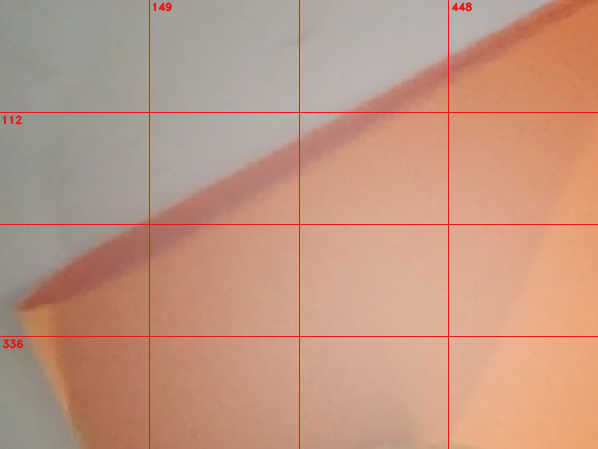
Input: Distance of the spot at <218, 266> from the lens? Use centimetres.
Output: 7.3cm.
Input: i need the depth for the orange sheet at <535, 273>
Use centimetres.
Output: 9.6cm.
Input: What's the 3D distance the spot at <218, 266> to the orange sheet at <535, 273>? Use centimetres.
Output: 4.0cm.
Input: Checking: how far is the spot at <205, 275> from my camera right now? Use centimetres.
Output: 7.2cm.
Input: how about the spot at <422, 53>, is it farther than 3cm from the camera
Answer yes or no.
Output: Yes.
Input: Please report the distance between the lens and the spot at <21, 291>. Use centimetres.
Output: 6.4cm.
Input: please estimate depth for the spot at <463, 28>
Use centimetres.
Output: 7.9cm.
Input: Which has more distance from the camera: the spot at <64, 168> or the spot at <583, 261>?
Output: The spot at <583, 261>.
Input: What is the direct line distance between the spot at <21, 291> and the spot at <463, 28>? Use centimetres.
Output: 4.3cm.
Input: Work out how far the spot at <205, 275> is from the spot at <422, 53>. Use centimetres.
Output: 2.7cm.
